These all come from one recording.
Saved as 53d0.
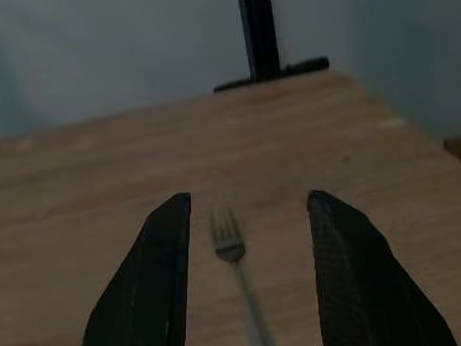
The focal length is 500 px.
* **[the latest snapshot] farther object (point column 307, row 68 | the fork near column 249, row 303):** point column 307, row 68
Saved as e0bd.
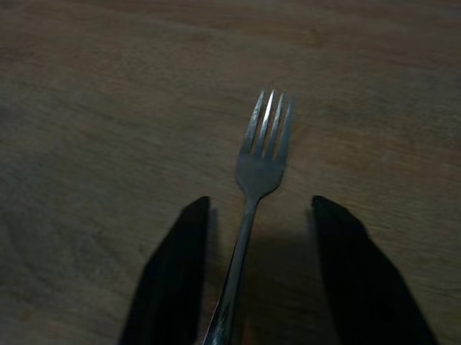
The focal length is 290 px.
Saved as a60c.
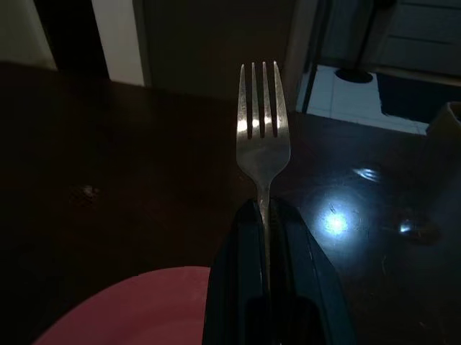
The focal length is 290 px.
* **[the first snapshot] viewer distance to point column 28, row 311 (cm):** 33.6
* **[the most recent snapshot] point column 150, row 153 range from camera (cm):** 32.4
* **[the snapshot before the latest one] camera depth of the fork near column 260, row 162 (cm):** 12.6
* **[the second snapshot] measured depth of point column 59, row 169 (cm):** 12.7
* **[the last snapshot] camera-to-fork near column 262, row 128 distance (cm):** 12.4
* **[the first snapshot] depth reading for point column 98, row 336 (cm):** 7.0
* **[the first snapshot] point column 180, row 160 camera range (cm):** 49.8
